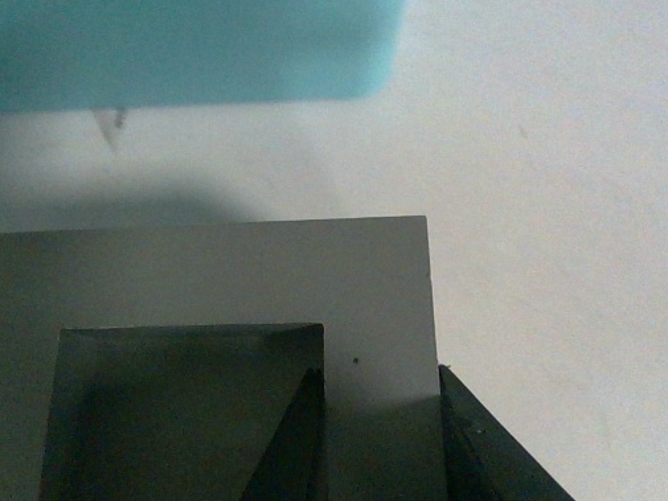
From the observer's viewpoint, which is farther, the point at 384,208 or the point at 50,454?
the point at 384,208

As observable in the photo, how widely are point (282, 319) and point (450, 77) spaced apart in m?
0.14

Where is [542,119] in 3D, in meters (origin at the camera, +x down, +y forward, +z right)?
(-0.046, 0.191, 0.074)

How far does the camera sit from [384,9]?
143 millimetres

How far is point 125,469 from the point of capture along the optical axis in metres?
0.10

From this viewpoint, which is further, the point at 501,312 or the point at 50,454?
the point at 501,312

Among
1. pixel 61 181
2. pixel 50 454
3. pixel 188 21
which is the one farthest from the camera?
pixel 61 181

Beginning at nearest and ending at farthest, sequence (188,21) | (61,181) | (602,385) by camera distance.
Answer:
(188,21)
(602,385)
(61,181)

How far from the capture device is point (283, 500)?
0.07m

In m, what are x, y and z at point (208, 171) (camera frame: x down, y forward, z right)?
(-0.029, 0.190, -0.046)

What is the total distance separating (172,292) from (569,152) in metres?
0.15

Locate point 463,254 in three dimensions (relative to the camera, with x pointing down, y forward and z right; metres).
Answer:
(0.001, 0.178, 0.043)

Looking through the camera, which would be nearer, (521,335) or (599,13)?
(521,335)

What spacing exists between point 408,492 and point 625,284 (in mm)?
125

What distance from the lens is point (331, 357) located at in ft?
0.30

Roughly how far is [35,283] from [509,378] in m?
0.14

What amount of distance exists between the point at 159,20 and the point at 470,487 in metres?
0.14

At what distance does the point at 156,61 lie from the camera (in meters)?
0.16

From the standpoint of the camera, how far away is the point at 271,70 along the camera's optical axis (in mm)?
170

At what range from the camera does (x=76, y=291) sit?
0.10m

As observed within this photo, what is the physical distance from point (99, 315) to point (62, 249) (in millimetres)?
15

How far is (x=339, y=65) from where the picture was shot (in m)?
0.17

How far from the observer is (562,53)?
0.650 feet
